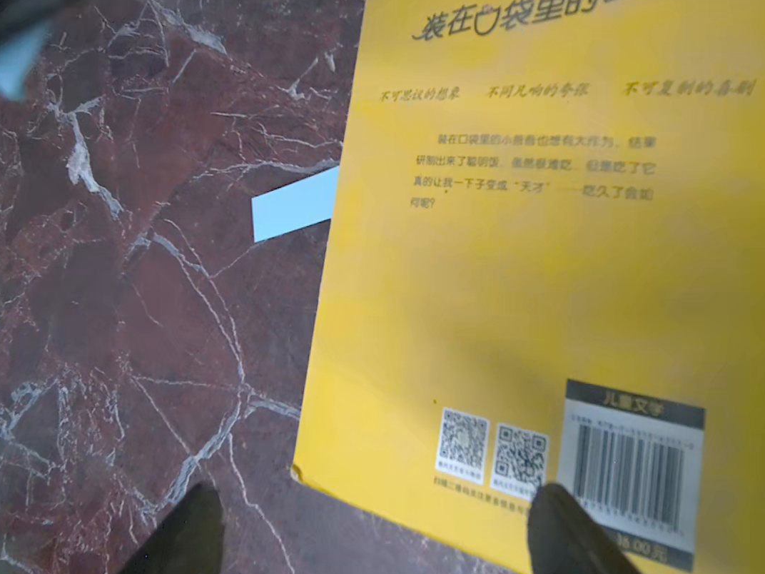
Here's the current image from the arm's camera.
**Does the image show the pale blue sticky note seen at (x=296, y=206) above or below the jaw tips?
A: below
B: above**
B

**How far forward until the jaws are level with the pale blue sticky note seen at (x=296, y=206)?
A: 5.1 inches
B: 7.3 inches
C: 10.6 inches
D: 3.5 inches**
A

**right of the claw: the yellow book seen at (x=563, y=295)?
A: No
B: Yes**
B

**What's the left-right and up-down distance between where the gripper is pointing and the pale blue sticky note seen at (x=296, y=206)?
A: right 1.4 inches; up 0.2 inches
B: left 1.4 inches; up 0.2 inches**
B

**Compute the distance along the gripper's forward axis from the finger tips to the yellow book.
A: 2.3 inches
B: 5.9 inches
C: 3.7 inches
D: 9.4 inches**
A

